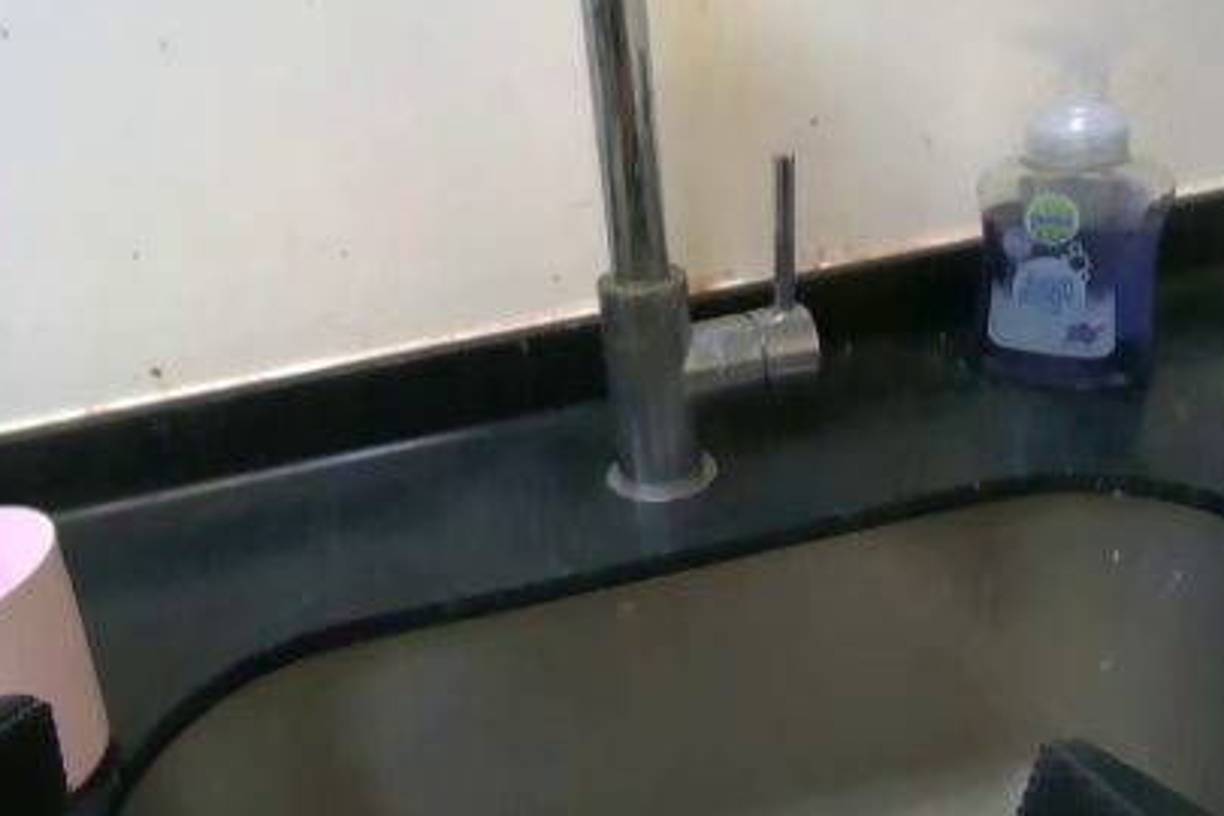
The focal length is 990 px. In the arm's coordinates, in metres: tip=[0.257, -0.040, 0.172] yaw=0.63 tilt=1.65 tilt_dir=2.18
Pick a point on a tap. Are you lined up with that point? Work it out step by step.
Tap: pixel (618, 176)
Going straight down, the gripper lands: below the image
Error right in the image ≈ 0.005 m
Error up in the image ≈ 0.229 m
Image right, in the arm's axes = (cos(yaw), sin(yaw)) = (cos(0.63), sin(0.63)) = (0.808, 0.589)
Image up, in the arm's axes = (-sin(yaw), cos(yaw)) = (-0.589, 0.808)
Move = error right × image right + error up × image up = 0.005 × (0.808, 0.589) + 0.229 × (-0.589, 0.808) = (-0.131, 0.188) m
New position = tip + move = (0.257, -0.040) + (-0.131, 0.188) = (0.126, 0.148) m
Distance to move = √((-0.131)² + 0.188²) = 0.229 m
Lined up (within 0.02 m)? 0.229 ≥ 0.02, so no
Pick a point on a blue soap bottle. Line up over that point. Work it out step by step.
Blue soap bottle: pixel (1065, 243)
Going straight down, the gripper lands: below the image
Error right in the image ≈ 0.148 m
Error up in the image ≈ 0.257 m
Image right, in the arm's axes = (cos(yaw), sin(yaw)) = (cos(0.63), sin(0.63)) = (0.808, 0.589)
Image up, in the arm's axes = (-sin(yaw), cos(yaw)) = (-0.589, 0.808)
Move = error right × image right + error up × image up = 0.148 × (0.808, 0.589) + 0.257 × (-0.589, 0.808) = (-0.032, 0.295) m
New position = tip + move = (0.257, -0.040) + (-0.032, 0.295) = (0.225, 0.255) m
Distance to move = √((-0.032)² + 0.295²) = 0.297 m
Lined up to begin with (within 0.02 m)? 0.297 ≥ 0.02, so no
